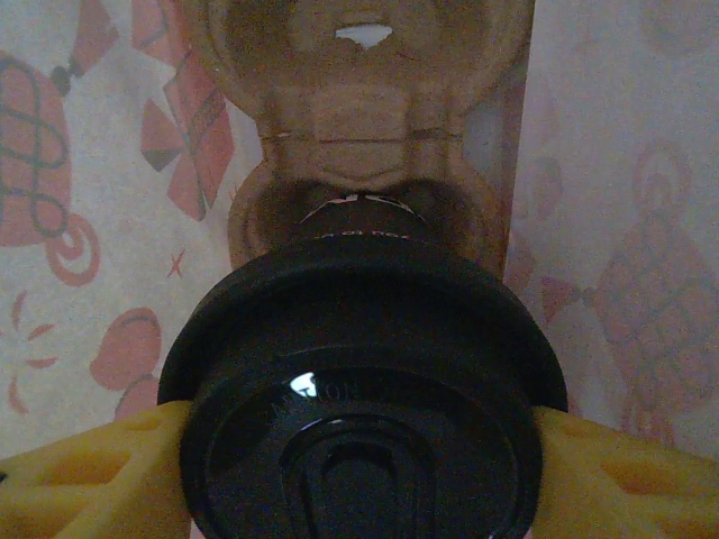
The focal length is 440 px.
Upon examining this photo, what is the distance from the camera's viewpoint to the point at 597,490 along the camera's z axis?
6.4 cm

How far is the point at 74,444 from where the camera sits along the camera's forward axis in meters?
0.07

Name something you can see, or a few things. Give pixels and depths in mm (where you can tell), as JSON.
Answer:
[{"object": "brown cardboard cup carrier", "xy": [360, 112]}, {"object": "takeout coffee", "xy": [360, 337], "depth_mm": 69}]

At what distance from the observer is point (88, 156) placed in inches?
3.82

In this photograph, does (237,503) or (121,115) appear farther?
(121,115)

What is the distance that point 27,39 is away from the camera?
8.0cm

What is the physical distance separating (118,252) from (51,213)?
0.072ft

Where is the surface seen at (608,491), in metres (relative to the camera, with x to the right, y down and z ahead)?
(0.036, 0.031, 0.062)

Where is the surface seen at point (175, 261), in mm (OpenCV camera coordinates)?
(-55, -3, 133)

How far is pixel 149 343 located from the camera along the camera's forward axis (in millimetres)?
121

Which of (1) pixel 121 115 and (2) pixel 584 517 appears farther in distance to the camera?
(1) pixel 121 115

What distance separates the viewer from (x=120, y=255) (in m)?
0.11

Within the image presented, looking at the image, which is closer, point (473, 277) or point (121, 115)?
point (473, 277)

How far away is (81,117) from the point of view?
3.73 inches

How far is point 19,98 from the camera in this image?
8.0cm

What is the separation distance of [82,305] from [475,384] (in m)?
0.08

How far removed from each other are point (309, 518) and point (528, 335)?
53 mm

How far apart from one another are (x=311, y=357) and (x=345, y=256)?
2.0cm
